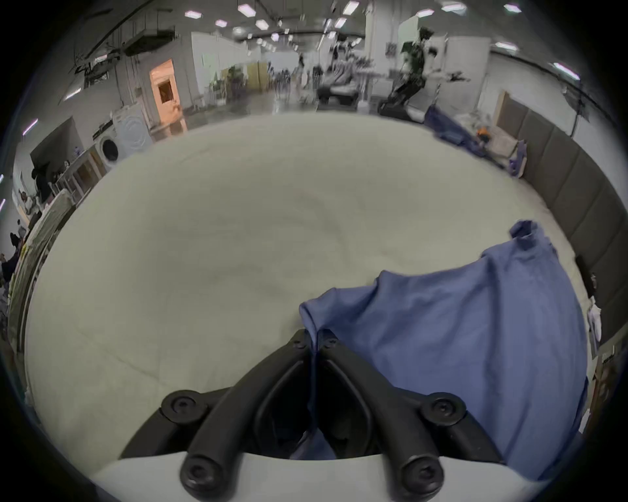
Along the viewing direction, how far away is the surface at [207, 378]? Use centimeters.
12.2 cm
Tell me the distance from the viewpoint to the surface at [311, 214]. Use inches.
10.3 in
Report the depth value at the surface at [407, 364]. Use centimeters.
12.3 cm
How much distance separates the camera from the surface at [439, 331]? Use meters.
0.138 m
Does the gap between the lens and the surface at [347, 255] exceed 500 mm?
no
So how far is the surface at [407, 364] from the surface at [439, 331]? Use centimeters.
4.7 cm
